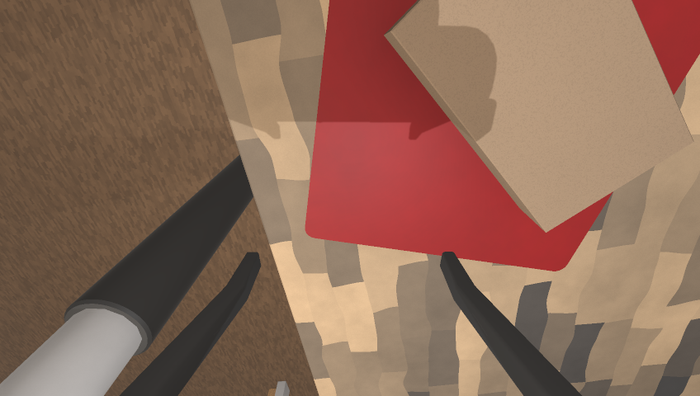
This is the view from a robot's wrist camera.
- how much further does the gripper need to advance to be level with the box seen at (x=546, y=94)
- 84 mm.
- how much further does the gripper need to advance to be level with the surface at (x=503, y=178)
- 84 mm.
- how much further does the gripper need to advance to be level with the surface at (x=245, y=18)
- 129 mm.
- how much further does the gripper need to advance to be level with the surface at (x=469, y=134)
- 86 mm.
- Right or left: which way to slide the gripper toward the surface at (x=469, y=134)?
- Right.
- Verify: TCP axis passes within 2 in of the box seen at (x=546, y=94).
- No.
